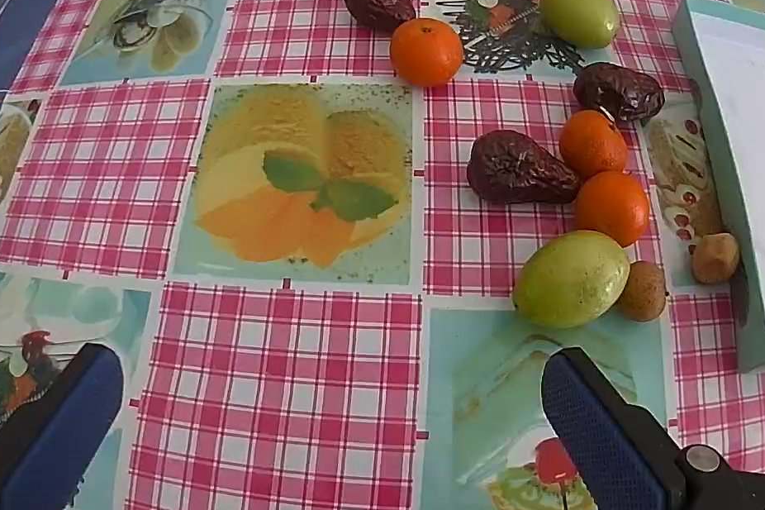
**Planning a pinch grasp on the dark brown wrinkled fruit at (510, 167): how wide is it? Use a full sentence.**
The dark brown wrinkled fruit at (510, 167) has a width of 3.0 cm.

**closest to cam between the green fruit at (574, 279) and the dark brown wrinkled fruit at (510, 167)? Use a full sentence.**
Out of the green fruit at (574, 279) and the dark brown wrinkled fruit at (510, 167), closest to the camera is the green fruit.

